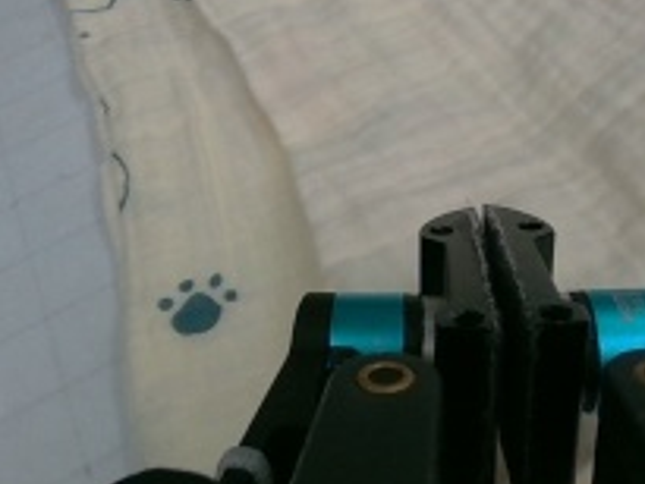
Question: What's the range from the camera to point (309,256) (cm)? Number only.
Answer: 16.0

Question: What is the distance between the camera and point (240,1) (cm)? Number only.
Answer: 21.4

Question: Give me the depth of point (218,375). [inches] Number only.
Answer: 5.9

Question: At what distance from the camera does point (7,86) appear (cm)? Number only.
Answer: 21.6

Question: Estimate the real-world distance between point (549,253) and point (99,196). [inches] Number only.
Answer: 5.0

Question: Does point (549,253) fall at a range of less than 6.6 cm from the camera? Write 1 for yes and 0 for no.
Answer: 0

